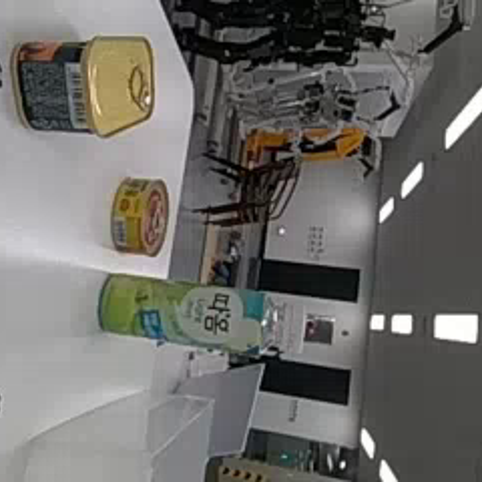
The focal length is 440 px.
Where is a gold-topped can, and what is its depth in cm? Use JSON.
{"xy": [83, 81], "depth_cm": 23.7}
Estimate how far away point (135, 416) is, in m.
0.392
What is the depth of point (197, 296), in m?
0.375
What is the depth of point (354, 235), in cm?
903.7
